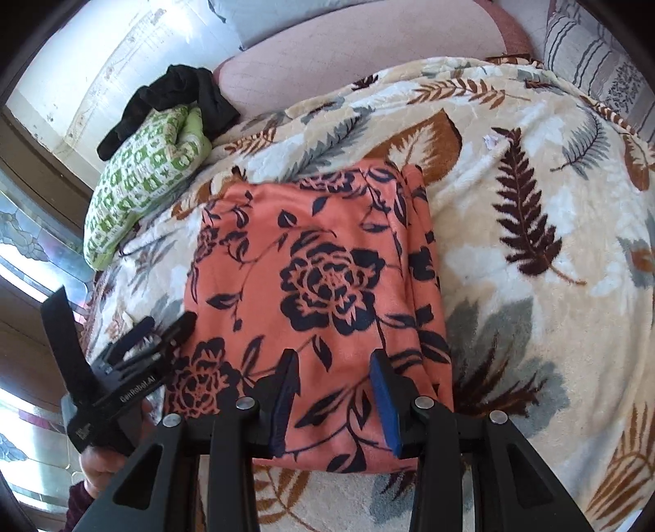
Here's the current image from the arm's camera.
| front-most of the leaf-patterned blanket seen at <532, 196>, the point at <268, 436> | point at <268, 436> |
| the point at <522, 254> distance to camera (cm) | 15.9 |
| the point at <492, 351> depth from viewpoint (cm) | 14.2 |
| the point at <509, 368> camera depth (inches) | 5.2 |
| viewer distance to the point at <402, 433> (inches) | 2.7 |
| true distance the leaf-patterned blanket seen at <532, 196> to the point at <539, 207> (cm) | 1.5 |
